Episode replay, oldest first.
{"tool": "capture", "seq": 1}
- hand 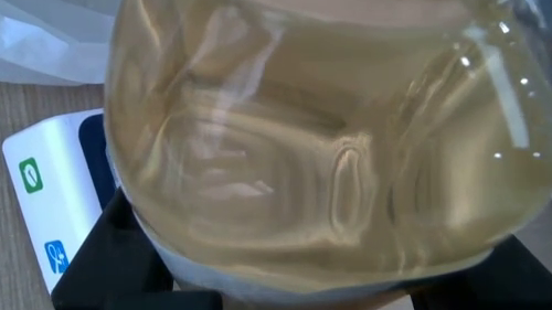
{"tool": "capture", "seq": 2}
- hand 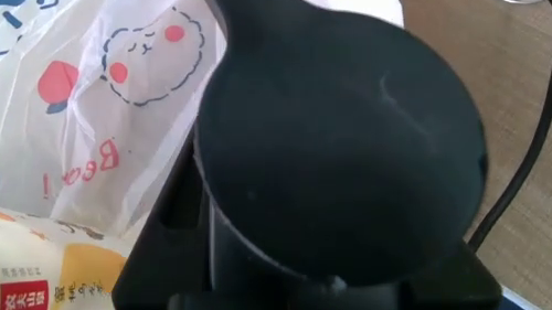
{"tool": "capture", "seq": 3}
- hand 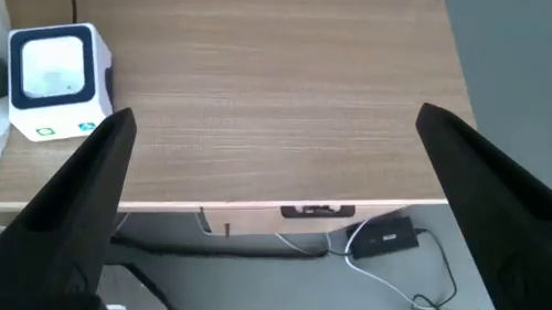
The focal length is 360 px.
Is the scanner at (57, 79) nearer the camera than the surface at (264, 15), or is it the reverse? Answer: the scanner at (57, 79)
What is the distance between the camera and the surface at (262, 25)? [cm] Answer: roughly 49.0 cm
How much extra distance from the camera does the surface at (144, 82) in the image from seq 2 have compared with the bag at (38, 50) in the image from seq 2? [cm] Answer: roughly 3.1 cm
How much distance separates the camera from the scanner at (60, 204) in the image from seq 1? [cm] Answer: roughly 17.6 cm
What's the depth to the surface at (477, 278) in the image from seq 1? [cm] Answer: roughly 7.2 cm
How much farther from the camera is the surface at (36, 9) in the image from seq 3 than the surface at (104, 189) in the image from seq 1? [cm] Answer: 25.5 cm
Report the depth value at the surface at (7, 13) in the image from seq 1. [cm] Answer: roughly 14.4 cm
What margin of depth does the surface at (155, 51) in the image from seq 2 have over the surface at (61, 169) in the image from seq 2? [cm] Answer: roughly 2.7 cm
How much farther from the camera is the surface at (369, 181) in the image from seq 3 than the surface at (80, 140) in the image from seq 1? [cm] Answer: 26.9 cm
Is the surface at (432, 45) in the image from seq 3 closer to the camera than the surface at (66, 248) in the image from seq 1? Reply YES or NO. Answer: NO
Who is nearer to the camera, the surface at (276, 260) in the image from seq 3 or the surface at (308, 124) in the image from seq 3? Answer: the surface at (308, 124) in the image from seq 3
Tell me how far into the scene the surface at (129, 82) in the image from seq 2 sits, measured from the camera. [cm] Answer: roughly 19.9 cm
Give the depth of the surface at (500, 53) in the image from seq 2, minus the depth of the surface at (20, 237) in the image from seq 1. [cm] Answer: 4.1 cm
